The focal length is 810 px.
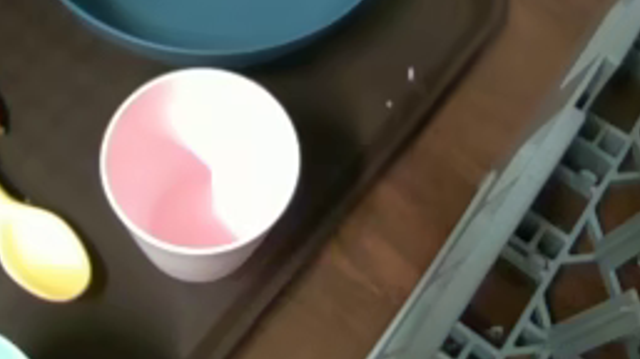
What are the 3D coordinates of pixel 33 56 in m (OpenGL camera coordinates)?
(-0.150, 0.064, -0.406)

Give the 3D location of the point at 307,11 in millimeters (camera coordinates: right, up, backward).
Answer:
(-8, 91, -433)

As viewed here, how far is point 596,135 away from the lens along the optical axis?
0.417 meters

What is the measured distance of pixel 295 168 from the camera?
12.14 inches

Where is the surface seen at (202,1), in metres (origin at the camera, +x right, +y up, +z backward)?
(-0.064, 0.097, -0.430)

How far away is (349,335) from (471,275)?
0.102 m

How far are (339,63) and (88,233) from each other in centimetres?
15.7

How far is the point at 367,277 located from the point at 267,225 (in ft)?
0.337

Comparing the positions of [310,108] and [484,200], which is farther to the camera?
[310,108]

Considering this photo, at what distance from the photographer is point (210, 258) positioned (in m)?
0.304

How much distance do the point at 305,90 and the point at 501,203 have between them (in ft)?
0.486

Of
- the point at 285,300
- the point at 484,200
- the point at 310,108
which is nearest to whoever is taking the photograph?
the point at 484,200

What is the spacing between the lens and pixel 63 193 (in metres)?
0.381

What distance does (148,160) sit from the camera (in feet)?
1.108

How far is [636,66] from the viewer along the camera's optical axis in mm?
443

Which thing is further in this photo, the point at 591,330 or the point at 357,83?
the point at 357,83

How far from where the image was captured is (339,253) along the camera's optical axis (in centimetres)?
39.2

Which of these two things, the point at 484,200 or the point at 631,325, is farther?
the point at 484,200

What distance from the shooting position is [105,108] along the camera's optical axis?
0.401 meters

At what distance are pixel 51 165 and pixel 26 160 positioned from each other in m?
0.013

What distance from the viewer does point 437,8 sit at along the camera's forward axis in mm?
452

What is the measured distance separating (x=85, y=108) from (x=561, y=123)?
226 millimetres

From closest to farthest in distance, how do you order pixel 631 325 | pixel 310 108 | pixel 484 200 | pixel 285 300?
pixel 631 325
pixel 484 200
pixel 285 300
pixel 310 108
